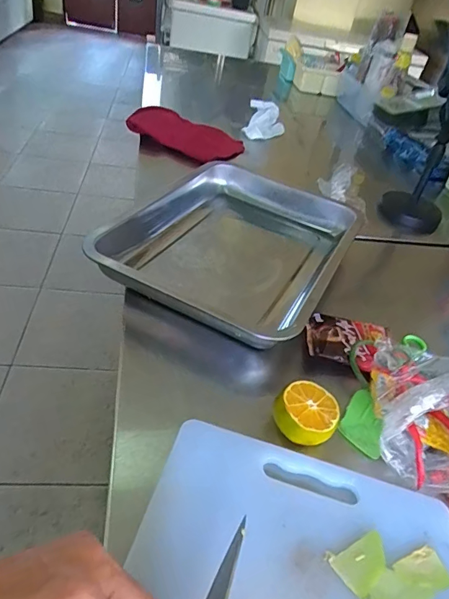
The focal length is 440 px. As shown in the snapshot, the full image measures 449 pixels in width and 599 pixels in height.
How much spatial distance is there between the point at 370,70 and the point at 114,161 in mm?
1658

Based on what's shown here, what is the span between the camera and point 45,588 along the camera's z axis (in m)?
0.208

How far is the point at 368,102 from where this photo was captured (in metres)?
1.401

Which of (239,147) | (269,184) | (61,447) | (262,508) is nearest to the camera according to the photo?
(262,508)

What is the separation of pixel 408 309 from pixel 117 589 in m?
0.878

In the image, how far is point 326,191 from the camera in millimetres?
779

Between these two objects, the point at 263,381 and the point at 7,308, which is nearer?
the point at 263,381

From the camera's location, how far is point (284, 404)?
375mm

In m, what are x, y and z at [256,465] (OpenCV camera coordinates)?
(0.026, 0.134, 0.352)

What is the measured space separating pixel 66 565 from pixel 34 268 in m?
1.671

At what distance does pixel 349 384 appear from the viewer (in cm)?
47.4

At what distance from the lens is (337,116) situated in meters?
1.551

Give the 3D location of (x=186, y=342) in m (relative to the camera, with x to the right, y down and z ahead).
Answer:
(-0.044, 0.051, 0.515)

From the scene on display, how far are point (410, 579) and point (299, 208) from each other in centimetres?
53.1

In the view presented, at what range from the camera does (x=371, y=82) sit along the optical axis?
4.493ft

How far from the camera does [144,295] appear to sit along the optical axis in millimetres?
489

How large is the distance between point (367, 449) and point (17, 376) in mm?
1256

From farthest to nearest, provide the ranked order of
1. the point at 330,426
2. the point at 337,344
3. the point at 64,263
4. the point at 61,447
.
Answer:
the point at 64,263 → the point at 61,447 → the point at 337,344 → the point at 330,426

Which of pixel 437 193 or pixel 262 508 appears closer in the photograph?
pixel 262 508

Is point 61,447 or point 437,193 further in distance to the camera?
point 61,447

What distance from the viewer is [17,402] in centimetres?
134.5

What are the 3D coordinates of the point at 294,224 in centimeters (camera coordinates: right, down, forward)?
(11.4, -12.2, 70.8)

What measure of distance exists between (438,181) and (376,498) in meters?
0.869
